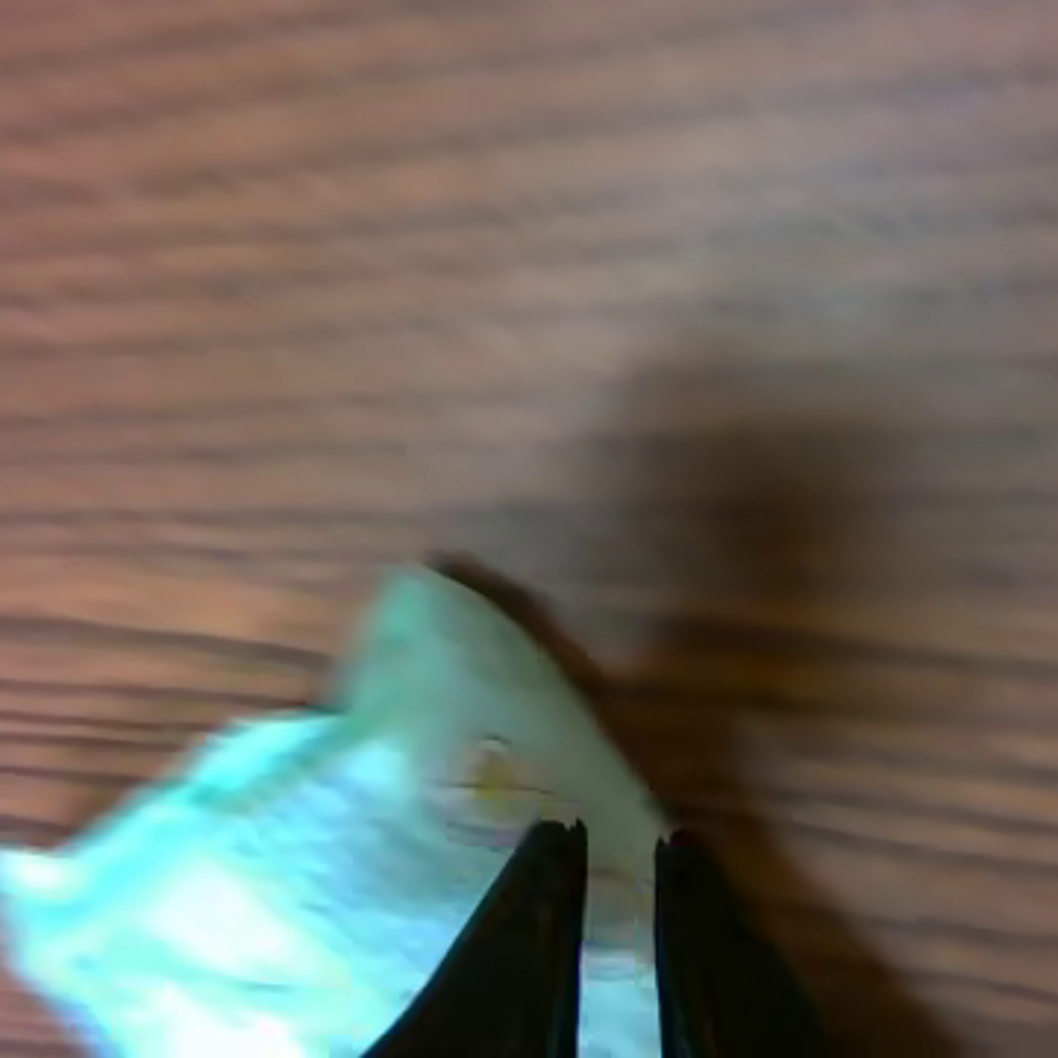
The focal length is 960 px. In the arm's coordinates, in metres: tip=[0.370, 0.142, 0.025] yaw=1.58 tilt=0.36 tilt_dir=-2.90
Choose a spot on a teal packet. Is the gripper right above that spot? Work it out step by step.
Teal packet: pixel (283, 880)
Going straight down, the gripper lands at: (646, 775)
Error right in the image ≈ -0.045 m
Error up in the image ≈ -0.013 m
Image right, in the arm's axes = (cos(yaw), sin(yaw)) = (cos(1.58), sin(1.58)) = (-0.009, 1.000)
Image up, in the arm's axes = (-sin(yaw), cos(yaw)) = (-1.000, -0.009)
Move = error right × image right + error up × image up = -0.045 × (-0.009, 1.000) + (-0.013) × (-1.000, -0.009) = (0.013, -0.045) m
New position = tip + move = (0.370, 0.142) + (0.013, -0.045) = (0.383, 0.097) m
Distance to move = √(0.013² + (-0.045)²) = 0.047 m
Lined up (within 0.02 m)? 0.047 ≥ 0.02, so no
